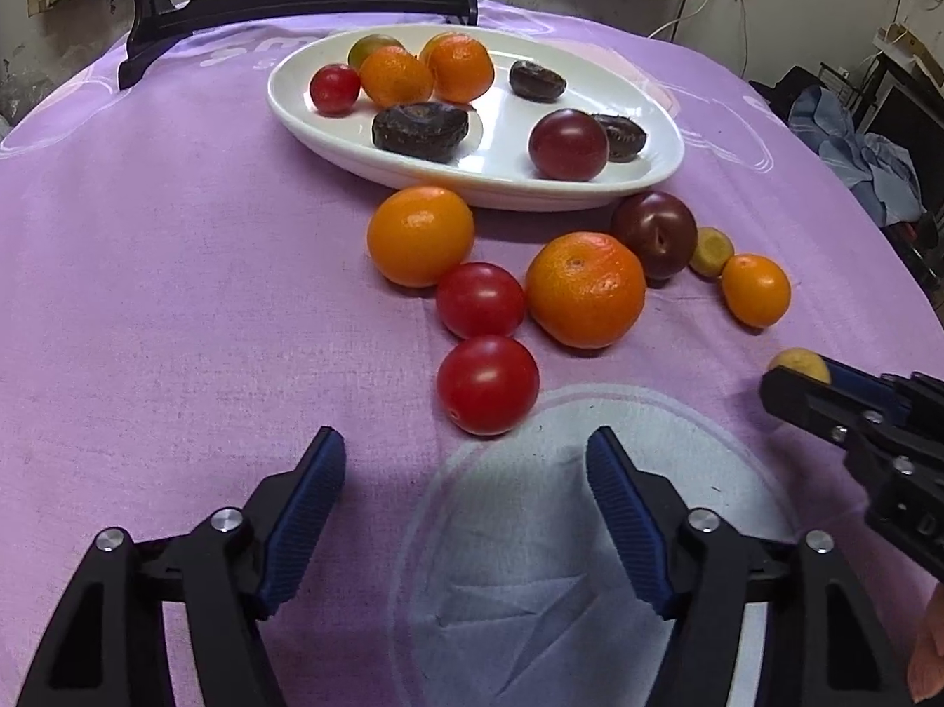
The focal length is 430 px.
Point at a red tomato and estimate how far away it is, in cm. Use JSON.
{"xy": [488, 382], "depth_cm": 12.0}
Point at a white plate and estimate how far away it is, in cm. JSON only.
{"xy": [500, 116], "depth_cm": 25.7}
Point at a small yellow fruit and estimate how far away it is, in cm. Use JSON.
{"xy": [714, 249], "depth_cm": 18.8}
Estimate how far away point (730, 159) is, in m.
0.287
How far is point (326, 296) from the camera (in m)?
0.157
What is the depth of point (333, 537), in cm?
10.8
